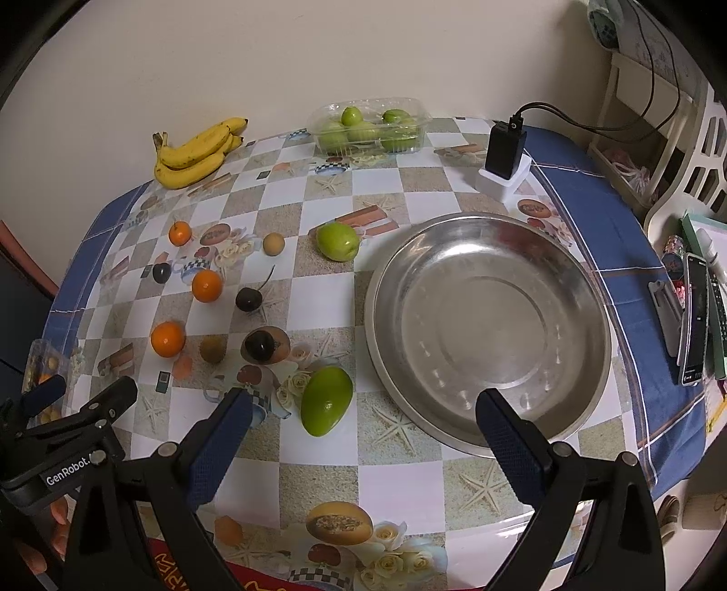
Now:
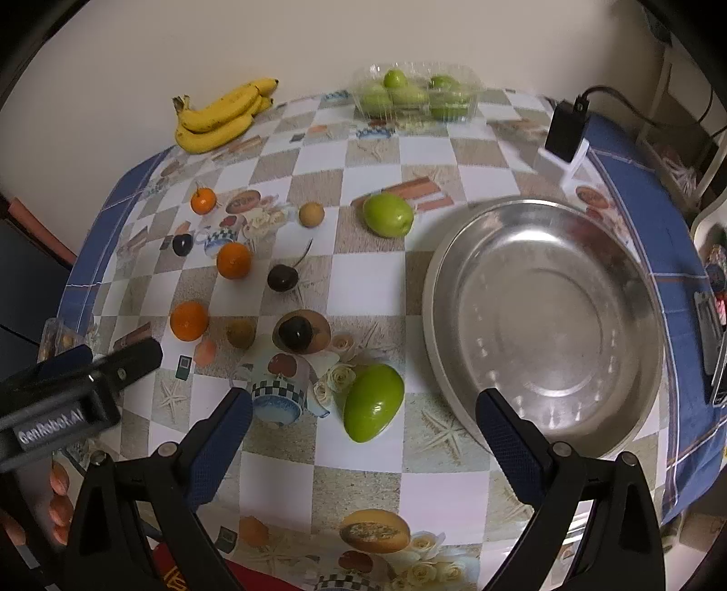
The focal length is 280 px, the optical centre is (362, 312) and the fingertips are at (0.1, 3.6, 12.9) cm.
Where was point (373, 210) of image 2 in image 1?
[324, 238]
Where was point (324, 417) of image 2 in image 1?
[286, 418]
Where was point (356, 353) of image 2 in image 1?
[312, 361]
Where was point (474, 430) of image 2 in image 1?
[422, 423]
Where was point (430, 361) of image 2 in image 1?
[373, 363]
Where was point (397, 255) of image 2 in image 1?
[347, 275]
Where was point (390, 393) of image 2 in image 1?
[340, 393]
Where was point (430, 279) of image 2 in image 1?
[370, 294]
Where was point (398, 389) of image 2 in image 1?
[348, 389]
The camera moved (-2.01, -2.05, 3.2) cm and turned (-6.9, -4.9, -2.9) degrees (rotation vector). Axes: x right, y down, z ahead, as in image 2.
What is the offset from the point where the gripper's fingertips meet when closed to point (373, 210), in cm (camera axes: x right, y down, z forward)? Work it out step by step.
In image 1: (324, 238)
Lens distortion: too large to triangulate
Estimated depth ≈ 23.2 cm
Right of the camera ≈ 0.9 cm
Down from the camera ≈ -8.9 cm
Offset = (right, down, depth) - fingertips = (0.9, -8.9, 23.2) - (0.1, 3.6, 12.9) = (0.8, -12.5, 10.3) cm
If I closed now, would that point be between the fingertips? no
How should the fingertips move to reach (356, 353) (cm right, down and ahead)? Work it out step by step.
In image 1: (312, 361)
Lens distortion: small
Corrected for the turn = (312, 361) rotated by (6.9, 4.9, 2.9) degrees = (335, 325)
Parallax in y = 325 - 353 = -28 px
Pixels from centre = 325 - 312 = 13 px
Depth = (focal length * move down - pixels from centre * move ahead) / parallax = (280 * (-2.05) - 13 * 3.2) / (-28) = (-574 - 41.6) / (-28) = -615.6 / (-28) = 22.0 cm
Right of the camera = (x - centre x) * depth / focal length = (356 - 362) * 22.0 / 280 = -0.5 cm
Down from the camera = (y - centre y) * depth / focal length = (353 - 312) * 22.0 / 280 = 3.2 cm
Offset = (right, down, depth) - fingertips = (-0.5, 3.2, 22.0) - (0.1, 3.6, 12.9) = (-0.6, -0.4, 9.1) cm
If I closed now, would that point be between the fingertips? no
